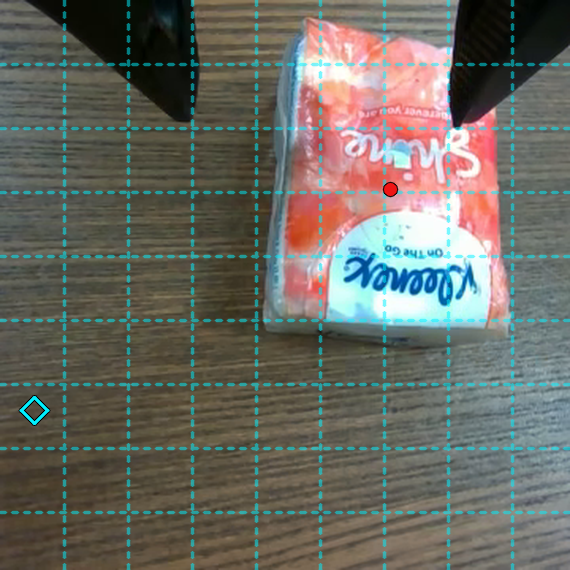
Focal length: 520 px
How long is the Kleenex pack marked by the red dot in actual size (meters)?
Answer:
~0.075 metres
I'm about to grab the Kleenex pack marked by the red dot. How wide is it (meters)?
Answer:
~0.052 metres
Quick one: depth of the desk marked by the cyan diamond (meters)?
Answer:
~0.114 metres
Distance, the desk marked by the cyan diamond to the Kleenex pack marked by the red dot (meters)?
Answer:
~0.094 metres
